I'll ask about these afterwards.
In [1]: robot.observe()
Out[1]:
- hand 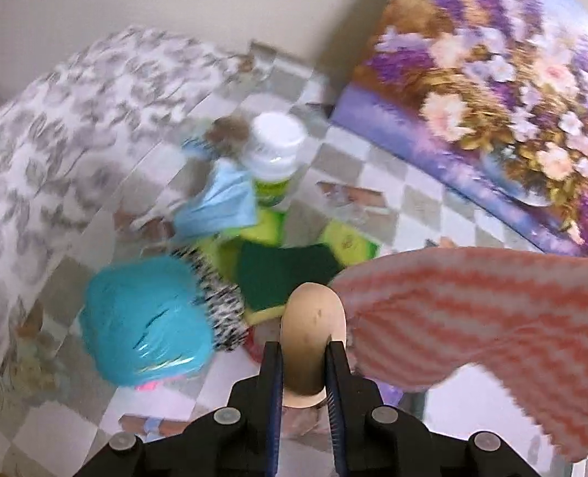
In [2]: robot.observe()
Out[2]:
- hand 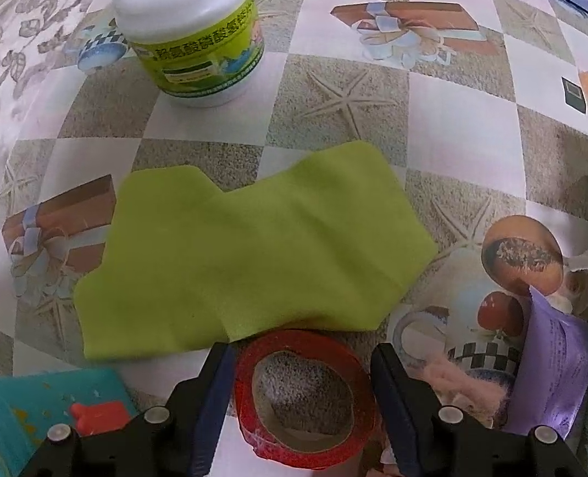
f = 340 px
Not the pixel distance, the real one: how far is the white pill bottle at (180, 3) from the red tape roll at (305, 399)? 16.2 cm
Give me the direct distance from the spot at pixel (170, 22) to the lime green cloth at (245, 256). 9.8 cm
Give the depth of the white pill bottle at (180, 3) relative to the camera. 9.3 cm
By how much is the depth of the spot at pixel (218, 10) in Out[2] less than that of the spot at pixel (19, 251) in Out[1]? 16.5 cm
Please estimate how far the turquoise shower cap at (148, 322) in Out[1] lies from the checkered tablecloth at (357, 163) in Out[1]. 36.3 cm
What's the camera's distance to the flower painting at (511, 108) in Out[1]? 40.3 cm
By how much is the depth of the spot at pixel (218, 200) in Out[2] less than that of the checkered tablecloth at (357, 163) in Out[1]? 31.9 cm
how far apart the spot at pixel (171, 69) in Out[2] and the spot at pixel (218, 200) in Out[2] 6.3 cm
